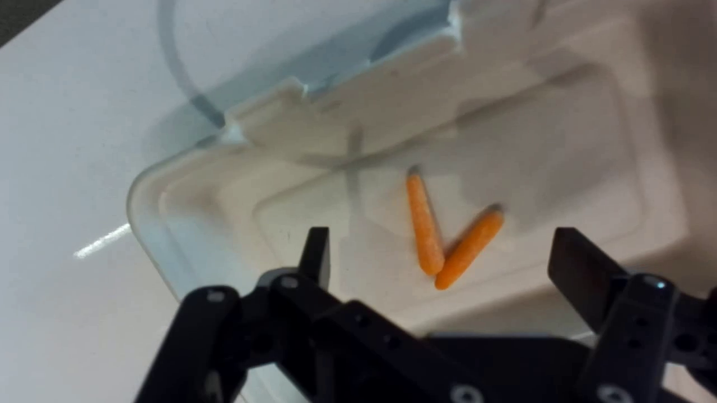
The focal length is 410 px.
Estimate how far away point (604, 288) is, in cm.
12.7
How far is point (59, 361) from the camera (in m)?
0.240
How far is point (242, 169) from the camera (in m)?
0.177
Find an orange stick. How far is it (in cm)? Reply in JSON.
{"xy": [489, 224], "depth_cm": 18.0}
